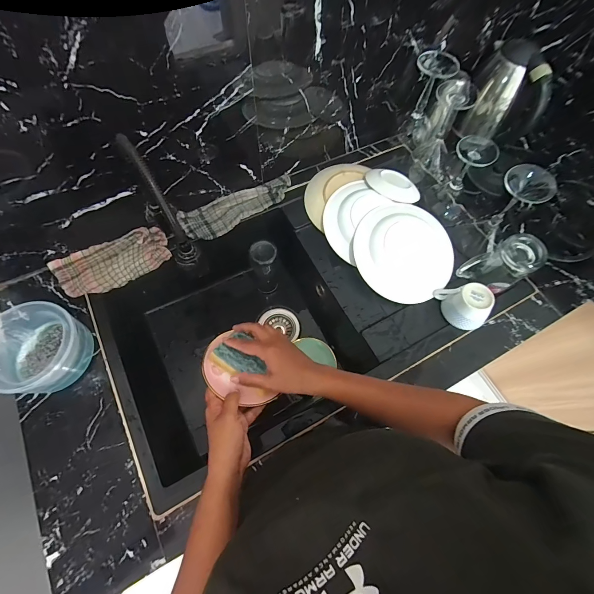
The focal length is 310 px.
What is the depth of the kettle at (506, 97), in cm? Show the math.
Opposite edges: (531, 41), (496, 142)
Physical size ≈ 26.5 cm
Apparent size = √((531 − 496)² + (142 − 41)²) = 107 px
Distance from the camera = focal length × physical size / apparent size = 310 × 26.5 / 107 = 76.8 cm
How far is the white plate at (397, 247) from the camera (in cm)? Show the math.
Opposite edges: (352, 253), (453, 253)
Physical size ≈ 21.8 cm
Apparent size = 453 − 352 = 101 px
Distance from the camera = focal length × physical size / apparent size = 310 × 21.8 / 101 = 66.9 cm
